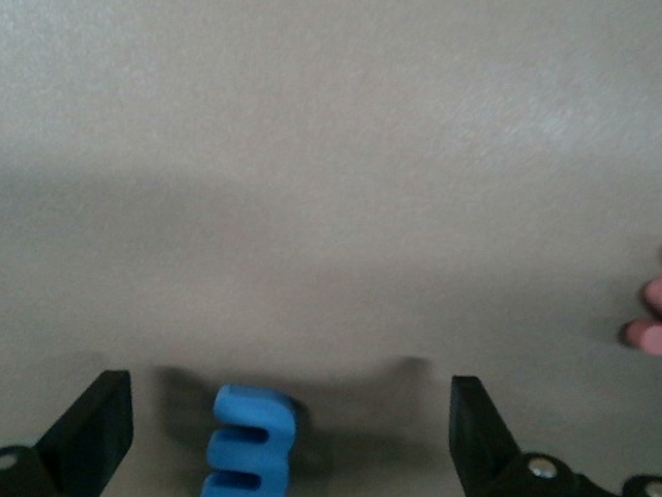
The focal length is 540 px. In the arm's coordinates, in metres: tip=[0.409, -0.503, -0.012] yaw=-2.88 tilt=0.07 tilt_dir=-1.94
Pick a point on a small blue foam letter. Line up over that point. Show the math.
Small blue foam letter: pixel (248, 452)
Going straight down, the gripper lands at: (292, 401)
Error right in the picture ~ -0.012 m
Error up in the picture ~ -0.009 m
Picture right, in the arm's axes = (cos(yaw), sin(yaw)) = (cos(-2.88), sin(-2.88)) = (-0.966, -0.259)
Picture up, in the arm's axes = (-sin(yaw), cos(yaw)) = (0.259, -0.966)
Move = error right * picture right + error up * picture up = -0.012 * (-0.966, -0.259) + (-0.009) * (0.259, -0.966) = (0.009, 0.012) m
Goal = tip + move = (0.409, -0.503) + (0.009, 0.012) = (0.418, -0.491) m
Distance to move = sqrt(0.009**2 + 0.012**2) = 0.015 m
Lined up to begin with (within 0.02 m)? 0.015 < 0.02, so yes
